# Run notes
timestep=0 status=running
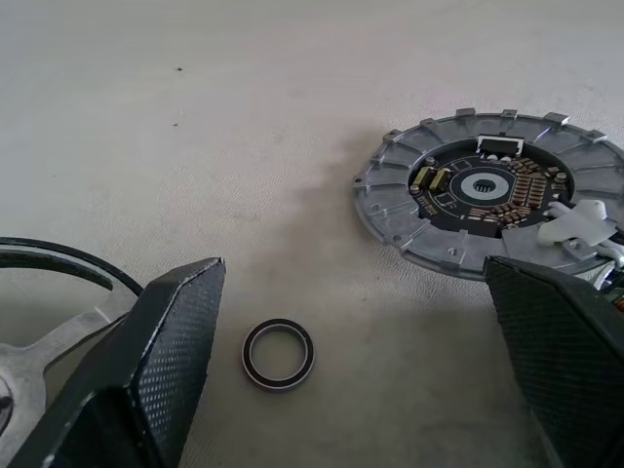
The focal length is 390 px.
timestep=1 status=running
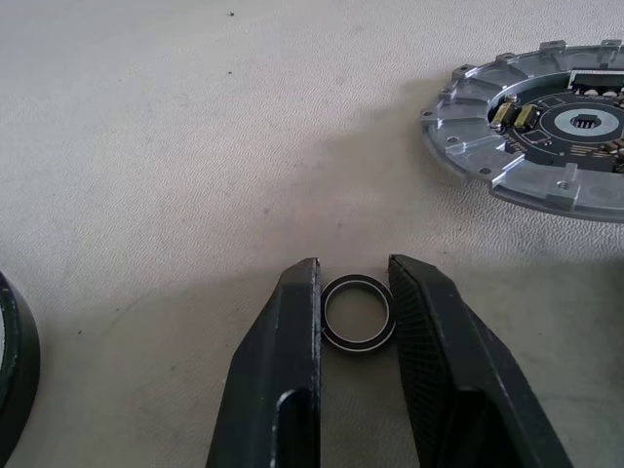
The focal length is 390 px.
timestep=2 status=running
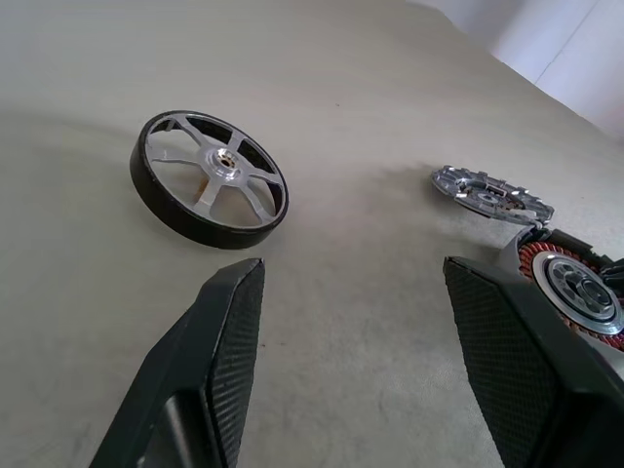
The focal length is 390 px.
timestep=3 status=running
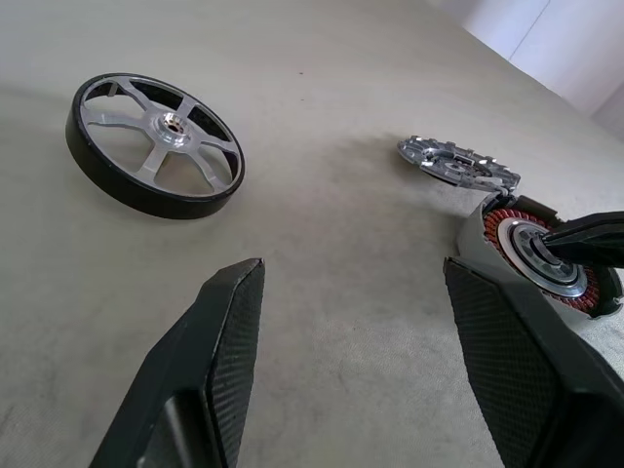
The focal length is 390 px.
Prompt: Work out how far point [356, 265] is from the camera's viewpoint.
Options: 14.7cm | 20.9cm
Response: 20.9cm

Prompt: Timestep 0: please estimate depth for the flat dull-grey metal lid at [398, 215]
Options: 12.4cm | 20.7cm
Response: 12.4cm

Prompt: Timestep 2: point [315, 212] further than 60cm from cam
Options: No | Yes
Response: No

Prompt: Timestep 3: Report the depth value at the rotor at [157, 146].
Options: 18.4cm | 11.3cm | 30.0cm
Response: 18.4cm

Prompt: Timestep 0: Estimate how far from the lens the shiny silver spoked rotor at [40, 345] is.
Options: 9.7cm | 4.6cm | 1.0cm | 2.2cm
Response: 9.7cm

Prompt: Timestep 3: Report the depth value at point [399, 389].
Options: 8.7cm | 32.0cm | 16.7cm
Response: 16.7cm

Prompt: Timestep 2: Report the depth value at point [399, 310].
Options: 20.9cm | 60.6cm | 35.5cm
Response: 20.9cm

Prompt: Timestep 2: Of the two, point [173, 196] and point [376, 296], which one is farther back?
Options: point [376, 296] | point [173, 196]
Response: point [376, 296]

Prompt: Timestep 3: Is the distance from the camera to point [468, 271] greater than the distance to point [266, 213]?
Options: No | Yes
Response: No

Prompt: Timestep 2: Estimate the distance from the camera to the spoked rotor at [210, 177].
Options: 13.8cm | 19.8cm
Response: 19.8cm

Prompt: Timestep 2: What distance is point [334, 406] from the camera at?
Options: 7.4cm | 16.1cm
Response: 16.1cm

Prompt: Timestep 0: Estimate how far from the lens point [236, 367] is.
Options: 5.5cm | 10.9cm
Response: 10.9cm

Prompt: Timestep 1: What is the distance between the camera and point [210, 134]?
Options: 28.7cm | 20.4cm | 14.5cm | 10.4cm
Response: 14.5cm

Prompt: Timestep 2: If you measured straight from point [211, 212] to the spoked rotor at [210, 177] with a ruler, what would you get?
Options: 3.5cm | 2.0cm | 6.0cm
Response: 2.0cm

